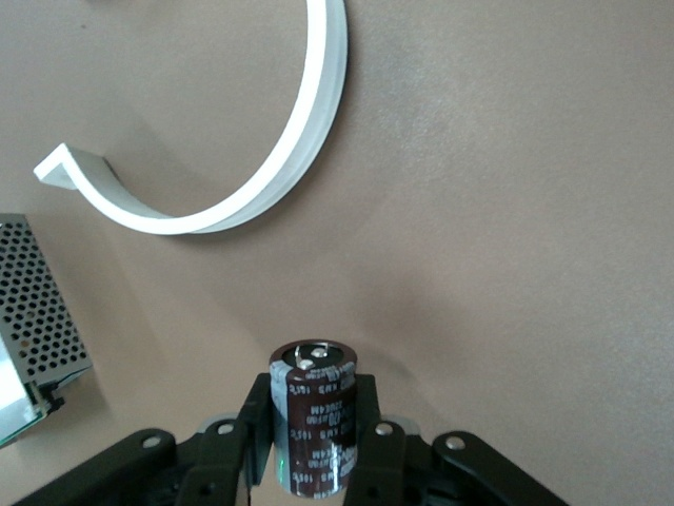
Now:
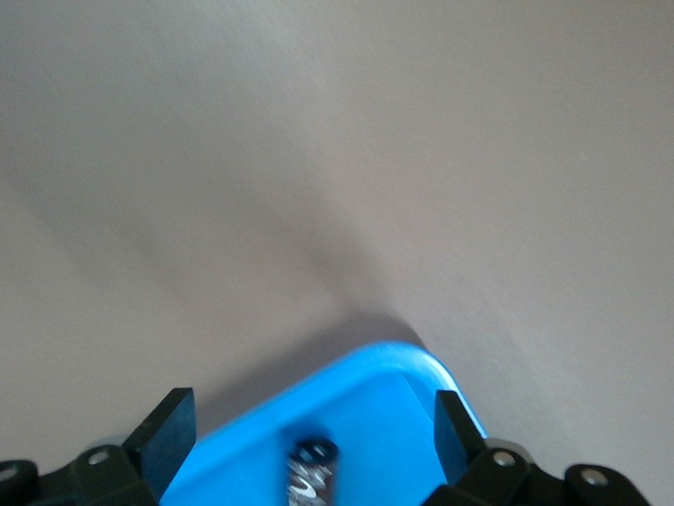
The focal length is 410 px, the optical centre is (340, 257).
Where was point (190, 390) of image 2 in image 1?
on the gripper
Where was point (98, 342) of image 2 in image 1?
out of view
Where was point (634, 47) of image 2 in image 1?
out of view
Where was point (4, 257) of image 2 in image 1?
out of view
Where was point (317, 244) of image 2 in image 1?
out of view
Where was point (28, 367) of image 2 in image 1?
out of view
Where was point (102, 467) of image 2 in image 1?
on the gripper
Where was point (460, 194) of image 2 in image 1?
out of view
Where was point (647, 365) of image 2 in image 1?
out of view
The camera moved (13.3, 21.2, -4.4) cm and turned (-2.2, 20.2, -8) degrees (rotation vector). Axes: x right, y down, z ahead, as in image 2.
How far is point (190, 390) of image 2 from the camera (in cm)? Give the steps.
In image 1: it moves with the camera, so can't triangulate
Depth by eye ≈ 14.7 cm
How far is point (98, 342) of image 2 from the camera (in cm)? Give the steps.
In image 1: out of view, so can't triangulate
Depth by eye ≈ 24.2 cm
